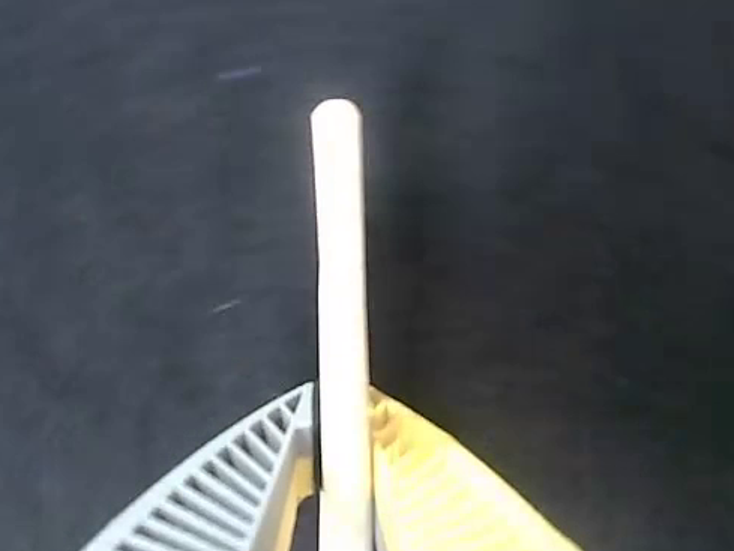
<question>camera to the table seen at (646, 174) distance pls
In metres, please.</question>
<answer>~0.112 m.</answer>
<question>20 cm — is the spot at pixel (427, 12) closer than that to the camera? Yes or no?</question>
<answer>Yes.</answer>
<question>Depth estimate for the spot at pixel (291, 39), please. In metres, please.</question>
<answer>~0.110 m.</answer>
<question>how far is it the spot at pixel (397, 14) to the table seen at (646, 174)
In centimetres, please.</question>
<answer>~4.7 cm.</answer>
